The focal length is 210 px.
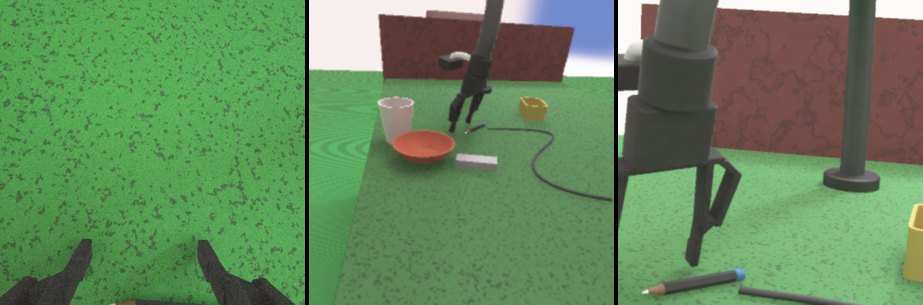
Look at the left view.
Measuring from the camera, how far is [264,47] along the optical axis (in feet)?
0.639

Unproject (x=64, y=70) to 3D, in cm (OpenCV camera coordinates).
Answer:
(-7.3, -6.8, 17.5)

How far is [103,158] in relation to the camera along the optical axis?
0.537 feet

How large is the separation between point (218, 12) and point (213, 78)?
0.068 m

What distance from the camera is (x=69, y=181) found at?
15.8 centimetres

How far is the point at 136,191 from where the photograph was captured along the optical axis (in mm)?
161

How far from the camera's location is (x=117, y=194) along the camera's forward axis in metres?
0.159

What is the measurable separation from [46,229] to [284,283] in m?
0.175

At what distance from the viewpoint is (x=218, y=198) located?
0.165m

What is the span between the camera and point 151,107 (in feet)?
0.574

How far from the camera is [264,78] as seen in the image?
18.9 cm

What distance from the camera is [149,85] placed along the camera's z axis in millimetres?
179

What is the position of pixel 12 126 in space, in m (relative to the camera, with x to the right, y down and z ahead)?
(-0.110, -0.020, 0.163)

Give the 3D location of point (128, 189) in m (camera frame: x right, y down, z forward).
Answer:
(-0.018, 0.029, 0.160)
